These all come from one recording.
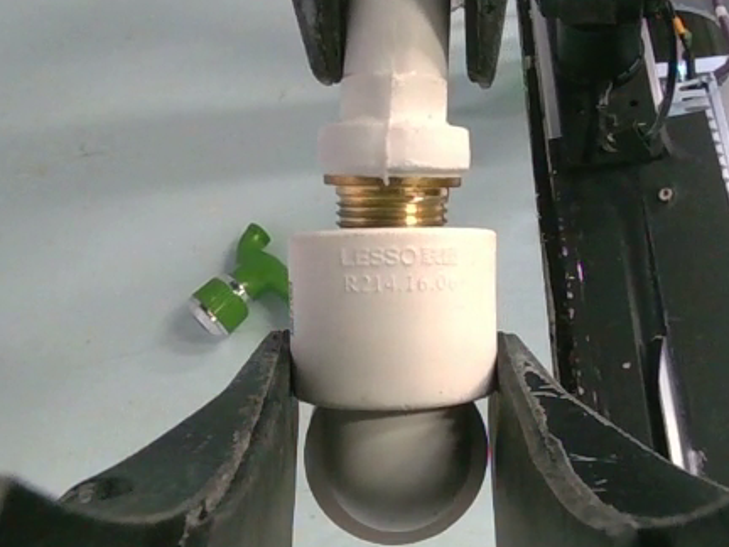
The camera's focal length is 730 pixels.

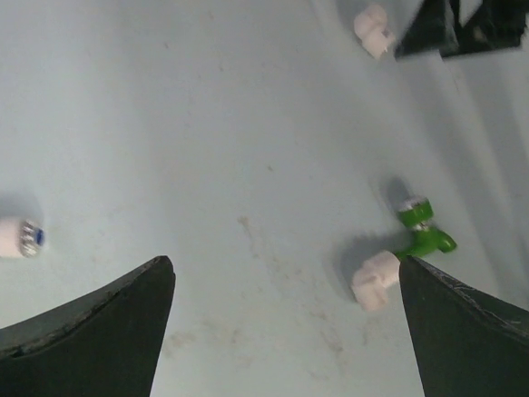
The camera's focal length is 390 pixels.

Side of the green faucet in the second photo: right.
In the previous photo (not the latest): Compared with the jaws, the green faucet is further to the left in the image.
